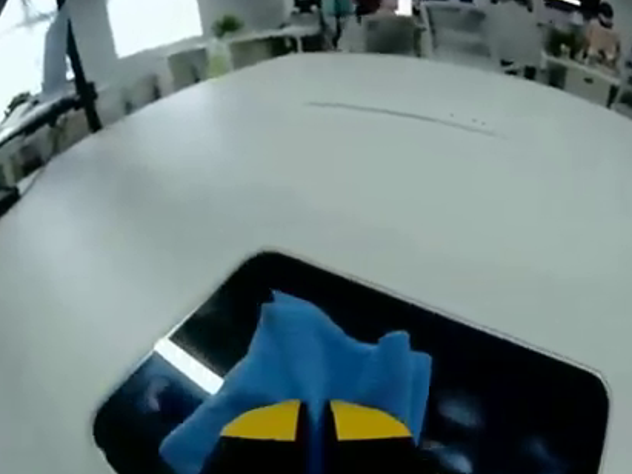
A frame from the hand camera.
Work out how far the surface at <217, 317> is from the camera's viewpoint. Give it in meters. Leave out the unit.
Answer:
0.168
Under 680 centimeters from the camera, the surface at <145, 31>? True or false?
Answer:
true
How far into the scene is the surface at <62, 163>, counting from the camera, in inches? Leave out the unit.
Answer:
18.1
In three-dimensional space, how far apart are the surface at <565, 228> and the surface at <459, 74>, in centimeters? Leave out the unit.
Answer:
63.6
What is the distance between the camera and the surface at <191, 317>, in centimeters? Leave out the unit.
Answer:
16.9
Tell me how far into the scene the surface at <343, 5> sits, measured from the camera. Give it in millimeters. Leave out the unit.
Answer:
2970
